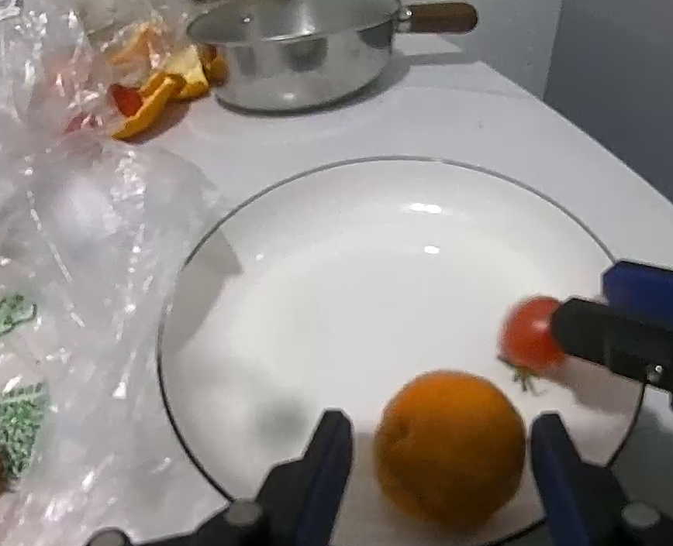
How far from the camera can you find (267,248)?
216 millimetres

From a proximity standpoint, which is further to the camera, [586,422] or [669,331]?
[586,422]

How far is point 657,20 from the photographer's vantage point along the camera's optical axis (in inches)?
13.66

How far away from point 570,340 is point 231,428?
115 millimetres

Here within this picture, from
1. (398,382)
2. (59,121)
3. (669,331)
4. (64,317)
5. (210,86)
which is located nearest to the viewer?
(669,331)

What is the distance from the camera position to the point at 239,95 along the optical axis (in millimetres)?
331

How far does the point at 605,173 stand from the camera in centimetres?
26.8

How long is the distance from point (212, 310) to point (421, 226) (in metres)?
0.104

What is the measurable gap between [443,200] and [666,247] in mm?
132

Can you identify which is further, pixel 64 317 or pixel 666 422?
pixel 64 317

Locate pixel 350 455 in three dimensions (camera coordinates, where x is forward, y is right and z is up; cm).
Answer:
(11.4, 0.2, -4.6)

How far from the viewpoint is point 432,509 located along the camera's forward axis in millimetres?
110

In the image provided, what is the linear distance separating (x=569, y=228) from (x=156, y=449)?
0.618ft

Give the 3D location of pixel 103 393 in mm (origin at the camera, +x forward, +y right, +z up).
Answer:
(173, -97, -46)

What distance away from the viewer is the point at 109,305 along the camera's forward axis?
0.591 ft

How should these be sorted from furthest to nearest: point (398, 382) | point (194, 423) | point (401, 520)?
point (398, 382) > point (194, 423) > point (401, 520)

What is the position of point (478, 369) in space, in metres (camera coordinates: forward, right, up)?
(0.172, 0.053, -0.037)

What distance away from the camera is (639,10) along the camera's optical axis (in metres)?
0.361

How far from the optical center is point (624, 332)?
109 mm

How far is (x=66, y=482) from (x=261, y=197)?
5.92 inches

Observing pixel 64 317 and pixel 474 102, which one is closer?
pixel 64 317

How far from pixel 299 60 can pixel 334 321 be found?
19.6 centimetres

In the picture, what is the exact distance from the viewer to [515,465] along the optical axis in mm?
111
